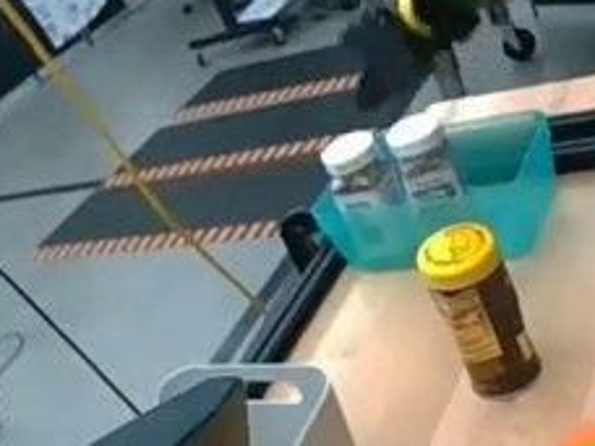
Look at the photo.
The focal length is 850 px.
How far into the scene is pixel column 1, row 61, counting from the camera?
A) 10.25 meters
B) 3.22 meters
C) 1.81 meters
D) 5.75 meters
D
Would pixel column 3, row 285 be farther from the viewpoint than pixel column 499, row 178?
A) No
B) Yes
B
How far would I have to move to get from pixel column 1, row 61 to pixel column 259, row 204 in a straight line?
A) 3.43 meters
B) 9.94 meters
C) 16.92 meters
D) 5.84 meters
A
Now find how far pixel column 431, row 144 is from pixel column 382, row 392.
A) 0.47 meters
B) 0.13 meters
C) 0.30 meters
D) 0.19 meters
D
